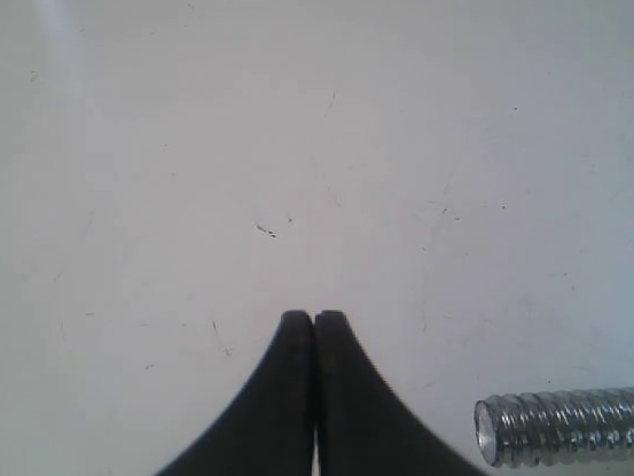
Judging from the image, how far is point 295,415 from point 588,195?
Options: 0.314 meters | 0.195 meters
=> 0.314 meters
I need to know which of point 295,415 and point 588,195 is farther from the camera.
Options: point 295,415 | point 588,195
=> point 588,195
which of point 257,445 and point 611,259 does the camera see from farther away
Options: point 611,259 | point 257,445
=> point 611,259
From where this photo was taken, how far away is point 427,121?
Options: 0.829 meters | 0.397 meters
=> 0.397 meters
